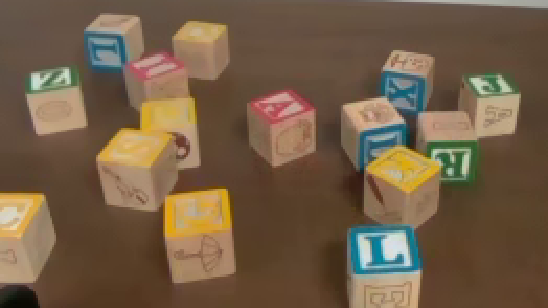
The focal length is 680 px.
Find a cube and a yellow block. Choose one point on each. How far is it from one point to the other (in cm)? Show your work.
Cube: at (381, 246), depth ~ 31.0 cm
Yellow block: at (197, 214), depth ~ 32.4 cm
Difference across the image ~ 8.9 cm
Depth difference = 32.4 - 31.0 = 1.4 cm
Distance = sqrt(difference across the image**2 + depth difference**2) = sqrt(8.9**2 + 1.4**2) = 9.0 cm
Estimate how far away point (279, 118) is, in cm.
40.2
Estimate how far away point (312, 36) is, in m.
0.569
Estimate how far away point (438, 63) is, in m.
0.536
